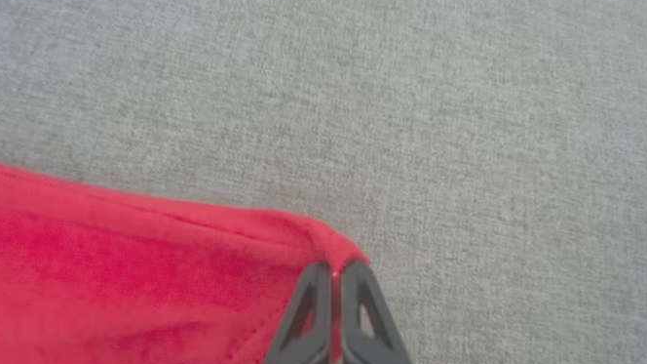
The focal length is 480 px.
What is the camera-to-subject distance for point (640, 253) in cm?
14.5

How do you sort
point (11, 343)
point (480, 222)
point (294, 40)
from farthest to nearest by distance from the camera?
point (294, 40), point (480, 222), point (11, 343)

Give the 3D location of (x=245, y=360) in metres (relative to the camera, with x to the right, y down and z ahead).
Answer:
(-0.020, 0.044, 0.115)

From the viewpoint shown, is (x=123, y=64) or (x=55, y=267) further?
(x=123, y=64)

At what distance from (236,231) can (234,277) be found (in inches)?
0.49

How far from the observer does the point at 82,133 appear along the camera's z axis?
0.136m

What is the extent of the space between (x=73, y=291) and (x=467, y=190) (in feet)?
0.365

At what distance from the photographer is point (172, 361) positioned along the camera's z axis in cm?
11.4

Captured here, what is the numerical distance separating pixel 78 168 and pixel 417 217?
93mm

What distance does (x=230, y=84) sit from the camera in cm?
15.0

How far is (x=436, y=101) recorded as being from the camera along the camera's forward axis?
0.159m

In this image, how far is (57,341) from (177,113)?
6.8 cm

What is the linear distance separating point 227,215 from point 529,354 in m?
0.092

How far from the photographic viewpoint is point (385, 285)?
0.127 meters

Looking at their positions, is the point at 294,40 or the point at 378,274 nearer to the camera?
the point at 378,274

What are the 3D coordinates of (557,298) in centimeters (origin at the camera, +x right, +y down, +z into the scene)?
(6.9, 3.3, 13.3)

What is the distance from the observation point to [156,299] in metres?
0.120

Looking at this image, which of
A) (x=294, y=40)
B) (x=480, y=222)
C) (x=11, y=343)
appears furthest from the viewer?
(x=294, y=40)

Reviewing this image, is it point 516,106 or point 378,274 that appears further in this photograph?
point 516,106

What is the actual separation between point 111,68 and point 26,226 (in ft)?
0.167

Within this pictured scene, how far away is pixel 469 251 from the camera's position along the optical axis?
136 millimetres

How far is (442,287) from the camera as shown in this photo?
130 millimetres

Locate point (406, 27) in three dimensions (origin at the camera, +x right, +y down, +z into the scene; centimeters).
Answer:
(2.8, -5.2, 17.1)
